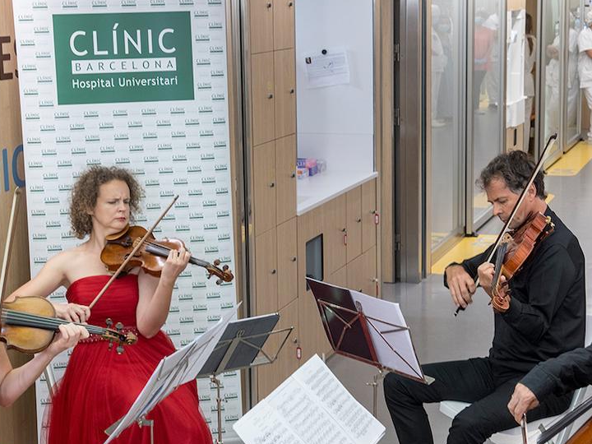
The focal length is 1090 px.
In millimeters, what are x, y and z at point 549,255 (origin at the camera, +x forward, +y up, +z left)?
(3879, -119, -912)

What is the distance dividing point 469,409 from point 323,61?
11.3 feet

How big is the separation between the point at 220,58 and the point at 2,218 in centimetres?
109

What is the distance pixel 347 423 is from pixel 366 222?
3514 millimetres

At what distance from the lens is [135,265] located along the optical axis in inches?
154

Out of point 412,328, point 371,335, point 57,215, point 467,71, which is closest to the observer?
point 371,335

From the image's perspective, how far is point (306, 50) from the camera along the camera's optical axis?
22.3 ft

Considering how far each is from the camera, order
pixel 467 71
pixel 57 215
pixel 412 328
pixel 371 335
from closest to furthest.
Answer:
pixel 371 335 → pixel 57 215 → pixel 412 328 → pixel 467 71

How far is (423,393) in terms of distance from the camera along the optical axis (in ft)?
13.1

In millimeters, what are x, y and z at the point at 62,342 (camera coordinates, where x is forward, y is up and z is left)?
(3197, -352, 682)

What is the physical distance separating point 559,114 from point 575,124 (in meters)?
1.62

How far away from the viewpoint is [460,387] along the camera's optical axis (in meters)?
3.96

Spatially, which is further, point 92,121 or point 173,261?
point 92,121

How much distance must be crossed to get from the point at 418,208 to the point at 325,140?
988 millimetres

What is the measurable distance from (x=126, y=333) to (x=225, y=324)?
35 centimetres

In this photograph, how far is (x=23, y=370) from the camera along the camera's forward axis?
323 cm

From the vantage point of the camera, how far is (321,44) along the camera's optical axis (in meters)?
6.72

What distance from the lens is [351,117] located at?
6.72m

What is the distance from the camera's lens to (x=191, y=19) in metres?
4.48

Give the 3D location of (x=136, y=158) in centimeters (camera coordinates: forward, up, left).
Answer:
(451, 26, 66)

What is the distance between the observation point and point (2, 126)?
14.4ft

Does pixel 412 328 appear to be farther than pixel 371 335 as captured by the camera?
Yes

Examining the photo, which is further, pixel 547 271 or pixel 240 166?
pixel 240 166
